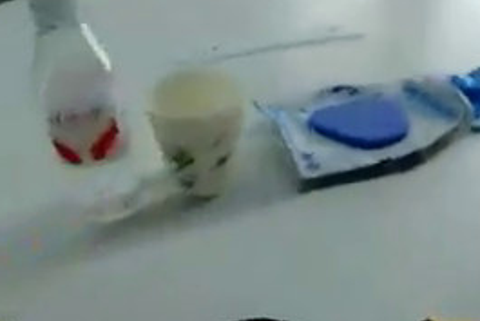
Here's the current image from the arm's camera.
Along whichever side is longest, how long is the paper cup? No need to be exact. Approx. 97 mm
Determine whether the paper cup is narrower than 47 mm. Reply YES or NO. NO
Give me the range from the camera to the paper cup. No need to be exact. Approx. 263 mm
